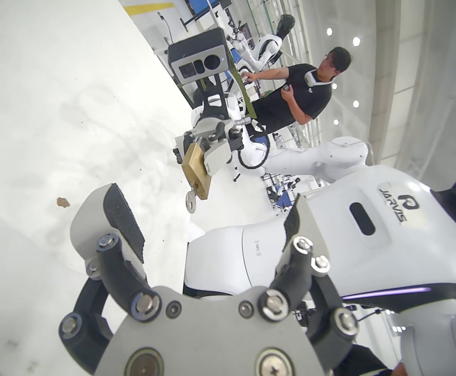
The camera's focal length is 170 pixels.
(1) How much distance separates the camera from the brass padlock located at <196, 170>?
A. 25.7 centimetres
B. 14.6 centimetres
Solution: B.
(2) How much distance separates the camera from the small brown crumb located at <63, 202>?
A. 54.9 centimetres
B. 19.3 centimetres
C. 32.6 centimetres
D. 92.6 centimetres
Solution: B.
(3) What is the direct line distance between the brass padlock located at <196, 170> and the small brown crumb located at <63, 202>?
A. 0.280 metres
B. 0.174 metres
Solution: B.
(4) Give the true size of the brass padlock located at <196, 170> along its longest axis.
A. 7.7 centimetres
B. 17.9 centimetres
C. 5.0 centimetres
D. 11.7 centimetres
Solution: C.
